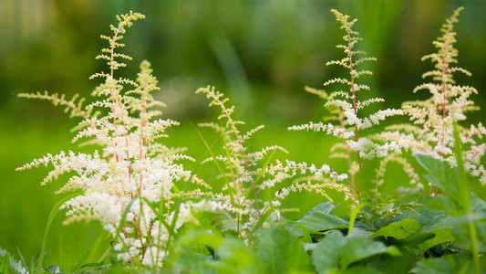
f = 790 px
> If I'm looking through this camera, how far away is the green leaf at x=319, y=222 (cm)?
102.4 cm
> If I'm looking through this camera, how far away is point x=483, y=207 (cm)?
96.7 cm
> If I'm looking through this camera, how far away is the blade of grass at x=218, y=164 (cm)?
103.9 cm
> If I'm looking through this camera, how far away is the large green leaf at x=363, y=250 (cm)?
89.8 cm
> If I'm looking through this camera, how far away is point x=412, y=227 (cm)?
98.3 cm
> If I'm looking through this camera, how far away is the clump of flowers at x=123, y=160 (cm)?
106.5 cm
